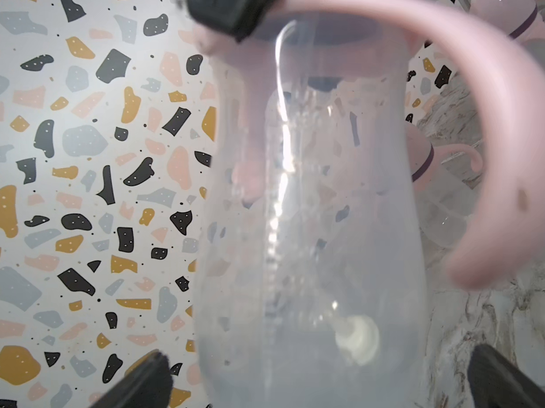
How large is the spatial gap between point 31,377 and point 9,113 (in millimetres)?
402

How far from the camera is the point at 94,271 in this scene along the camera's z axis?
0.56 meters

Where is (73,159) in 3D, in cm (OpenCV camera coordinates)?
(-32.0, -6.9, 53.5)

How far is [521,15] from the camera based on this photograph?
11.99 inches

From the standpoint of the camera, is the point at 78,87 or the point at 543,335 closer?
the point at 543,335

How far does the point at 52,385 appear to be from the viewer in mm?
567

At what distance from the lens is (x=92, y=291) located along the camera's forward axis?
0.56 meters

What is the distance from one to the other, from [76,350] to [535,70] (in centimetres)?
69.6

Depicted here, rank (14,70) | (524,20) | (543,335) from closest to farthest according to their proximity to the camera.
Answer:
(543,335)
(524,20)
(14,70)

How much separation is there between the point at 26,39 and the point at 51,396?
1.793 ft

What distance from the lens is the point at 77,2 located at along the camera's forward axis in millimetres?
514

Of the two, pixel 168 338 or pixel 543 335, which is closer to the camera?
pixel 543 335

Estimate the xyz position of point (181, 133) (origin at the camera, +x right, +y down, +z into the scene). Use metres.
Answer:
(-0.162, -0.122, 0.570)

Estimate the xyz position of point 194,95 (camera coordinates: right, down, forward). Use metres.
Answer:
(-0.139, -0.188, 0.567)

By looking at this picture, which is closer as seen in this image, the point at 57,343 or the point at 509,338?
the point at 509,338

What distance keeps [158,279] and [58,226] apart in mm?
176

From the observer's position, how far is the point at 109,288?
571mm

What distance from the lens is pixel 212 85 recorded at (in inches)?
22.51

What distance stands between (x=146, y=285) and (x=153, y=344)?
0.357 ft

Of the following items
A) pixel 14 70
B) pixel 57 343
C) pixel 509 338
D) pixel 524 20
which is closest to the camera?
pixel 509 338

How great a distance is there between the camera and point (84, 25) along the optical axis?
20.41 inches

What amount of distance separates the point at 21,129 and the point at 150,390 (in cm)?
57.1

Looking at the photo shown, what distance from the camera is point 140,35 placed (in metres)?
0.54
